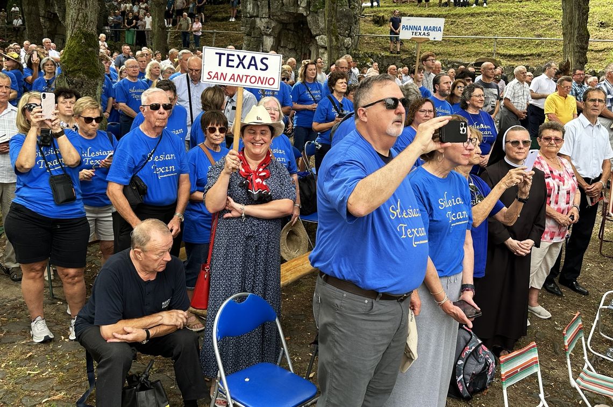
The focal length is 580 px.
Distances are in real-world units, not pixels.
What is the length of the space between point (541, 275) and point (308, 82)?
5.39 meters

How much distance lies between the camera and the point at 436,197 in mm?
3330

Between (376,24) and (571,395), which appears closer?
(571,395)

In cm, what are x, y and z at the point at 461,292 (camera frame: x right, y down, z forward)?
(98, 57, 367)

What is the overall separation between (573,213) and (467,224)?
271 cm

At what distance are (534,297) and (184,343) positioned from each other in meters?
3.88

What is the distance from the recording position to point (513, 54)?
2409 cm

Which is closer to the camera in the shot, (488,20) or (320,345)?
(320,345)

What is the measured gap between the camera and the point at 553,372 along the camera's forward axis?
15.9ft

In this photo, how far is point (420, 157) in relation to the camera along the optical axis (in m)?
3.67

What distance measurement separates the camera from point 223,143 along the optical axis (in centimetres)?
518

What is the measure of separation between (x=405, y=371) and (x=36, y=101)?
3.45 m

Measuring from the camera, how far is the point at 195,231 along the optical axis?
16.2ft

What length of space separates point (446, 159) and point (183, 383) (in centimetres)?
216

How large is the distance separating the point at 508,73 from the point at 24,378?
2038cm

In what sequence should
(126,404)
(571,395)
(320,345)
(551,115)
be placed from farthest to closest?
(551,115)
(571,395)
(126,404)
(320,345)

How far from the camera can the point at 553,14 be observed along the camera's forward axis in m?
29.8

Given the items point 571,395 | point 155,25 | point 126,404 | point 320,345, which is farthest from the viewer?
point 155,25

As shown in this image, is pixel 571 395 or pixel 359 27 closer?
pixel 571 395

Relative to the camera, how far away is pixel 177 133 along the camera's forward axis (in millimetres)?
6289

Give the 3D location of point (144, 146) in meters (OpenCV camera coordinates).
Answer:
(-1.28, -0.45, 4.58)

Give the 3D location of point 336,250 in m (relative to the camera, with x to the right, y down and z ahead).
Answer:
(0.14, 0.23, 2.76)

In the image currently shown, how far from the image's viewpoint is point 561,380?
471cm
